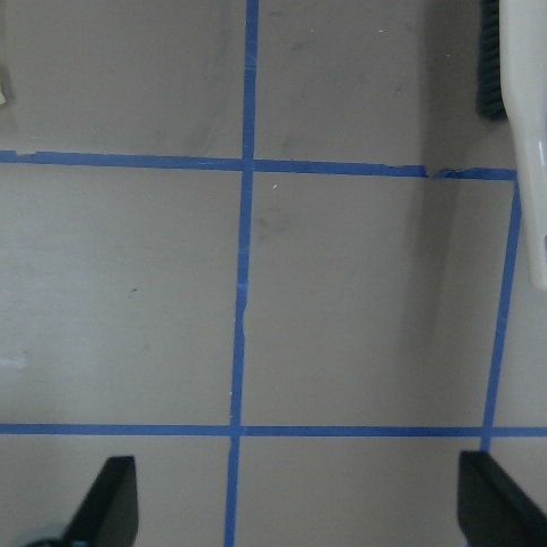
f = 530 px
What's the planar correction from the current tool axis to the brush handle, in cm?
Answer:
right by 18.6 and up by 22.4
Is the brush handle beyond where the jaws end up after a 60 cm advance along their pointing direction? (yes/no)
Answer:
No.
